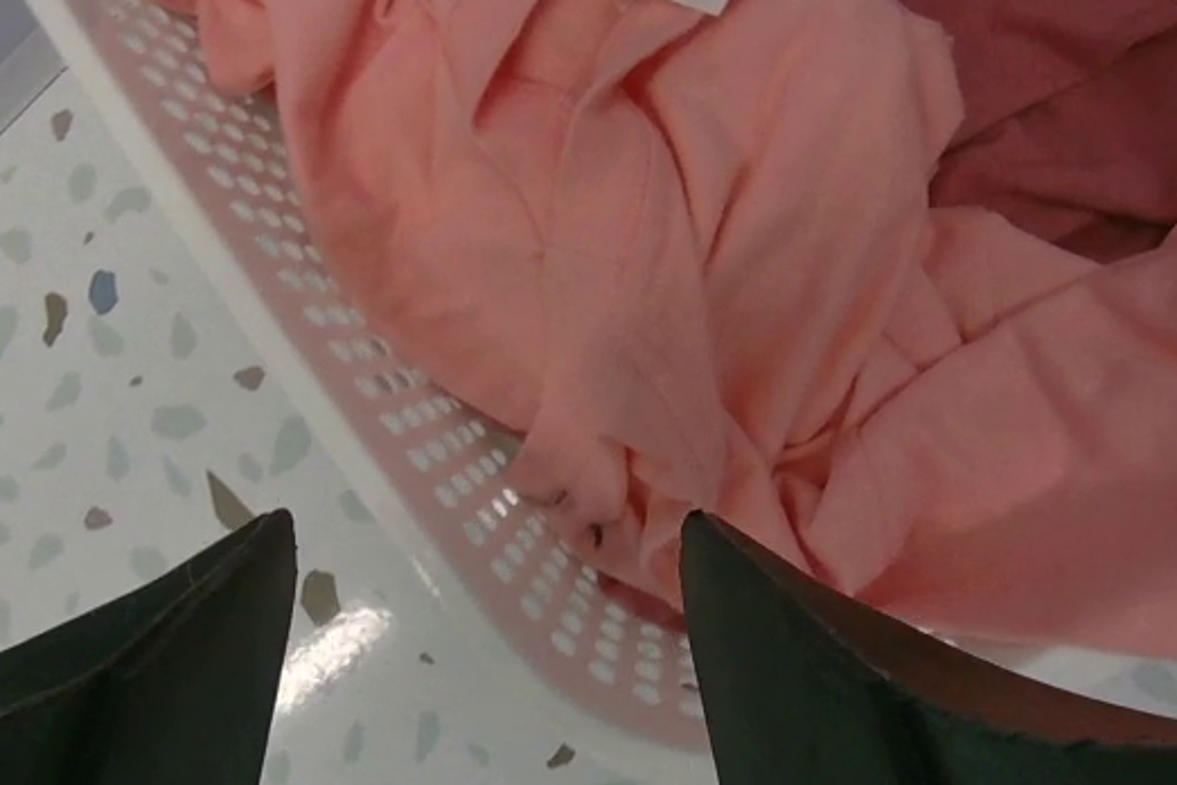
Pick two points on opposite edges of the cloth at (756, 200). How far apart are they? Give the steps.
Real span ≈ 13.7 cm
Endpoints: (525, 442), (927, 22)
Span in the image = √((927 − 525)² + (442 − 22)²) = 581 px
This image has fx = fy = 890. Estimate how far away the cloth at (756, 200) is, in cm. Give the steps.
Distance = focal length × real span / span in the image = 890 × 13.7 / 581 = 21.0 cm
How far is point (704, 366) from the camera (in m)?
0.203
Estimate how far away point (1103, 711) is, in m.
0.069
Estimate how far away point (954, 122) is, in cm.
20.5
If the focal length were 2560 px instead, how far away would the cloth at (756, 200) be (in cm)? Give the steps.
Distance = focal length × real span / span in the image = 2560 × 13.7 / 581 = 60.4 cm
